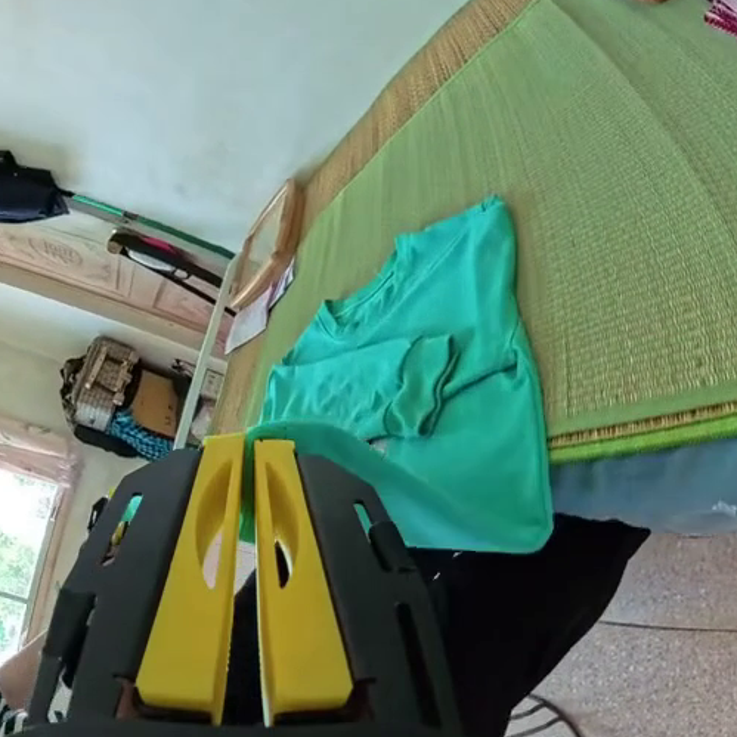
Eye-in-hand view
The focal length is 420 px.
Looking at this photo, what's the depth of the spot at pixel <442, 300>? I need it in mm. It's roughly 607 millimeters from the lens.
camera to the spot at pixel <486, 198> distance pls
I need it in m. Looks like 0.629 meters.
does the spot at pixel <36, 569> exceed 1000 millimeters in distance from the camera Yep
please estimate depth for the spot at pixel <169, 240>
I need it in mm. 1694 millimeters or so.
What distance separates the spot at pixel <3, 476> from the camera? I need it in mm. 2423 millimeters from the camera.
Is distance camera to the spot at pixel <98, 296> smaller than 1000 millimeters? Nope
